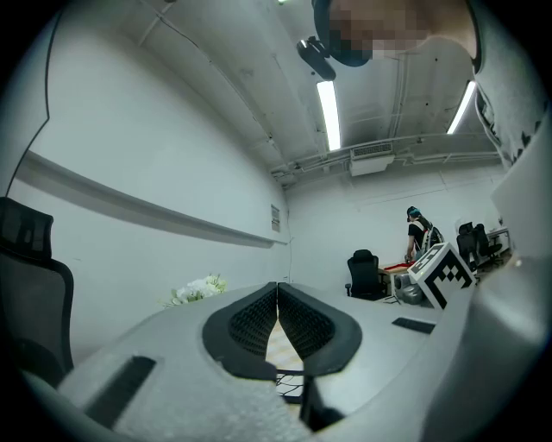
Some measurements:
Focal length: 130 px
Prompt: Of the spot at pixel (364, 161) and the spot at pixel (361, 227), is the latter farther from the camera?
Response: Yes.

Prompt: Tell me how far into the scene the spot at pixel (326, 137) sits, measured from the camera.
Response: 2.02 meters.

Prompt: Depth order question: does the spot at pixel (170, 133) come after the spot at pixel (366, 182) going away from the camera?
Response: No.

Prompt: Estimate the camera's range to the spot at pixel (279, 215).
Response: 2.65 meters.

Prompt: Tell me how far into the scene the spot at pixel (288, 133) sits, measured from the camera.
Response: 2.14 meters.

